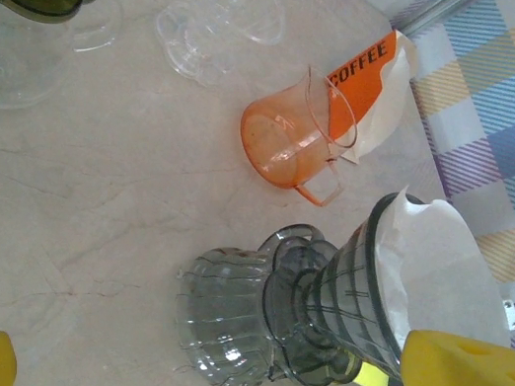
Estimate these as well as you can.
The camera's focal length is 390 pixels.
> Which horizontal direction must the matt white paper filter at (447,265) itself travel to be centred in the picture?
Left
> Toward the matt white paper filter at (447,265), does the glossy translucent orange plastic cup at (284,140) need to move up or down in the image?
Down
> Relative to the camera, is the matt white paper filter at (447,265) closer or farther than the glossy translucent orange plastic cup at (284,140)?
Closer
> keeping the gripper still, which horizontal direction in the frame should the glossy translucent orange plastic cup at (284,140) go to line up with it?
Left
